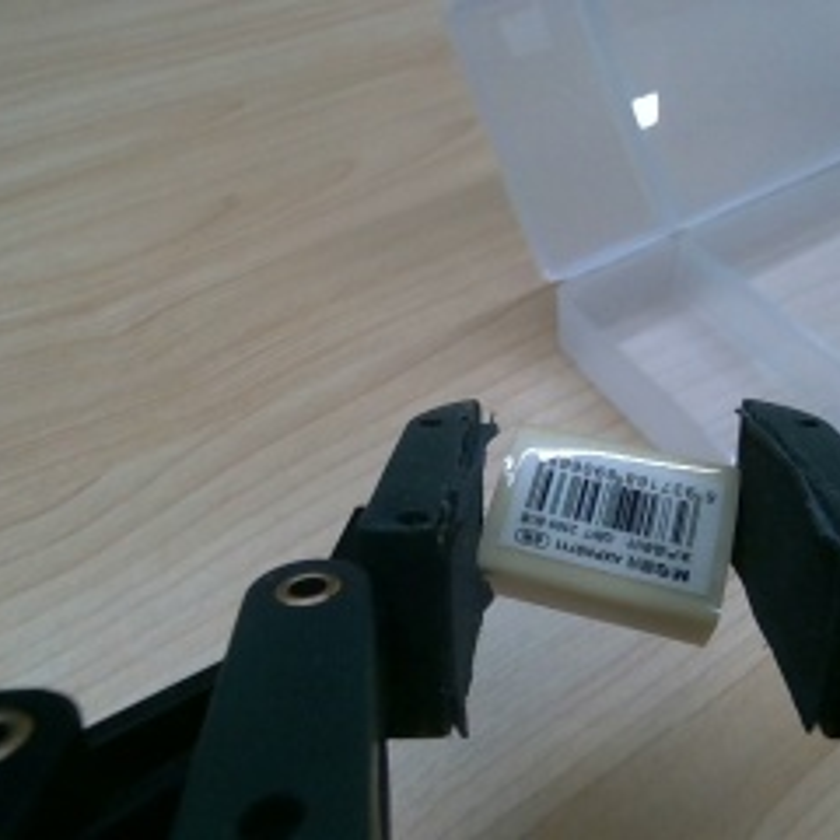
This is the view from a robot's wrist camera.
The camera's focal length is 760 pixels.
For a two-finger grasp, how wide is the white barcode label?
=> 1.3 cm.
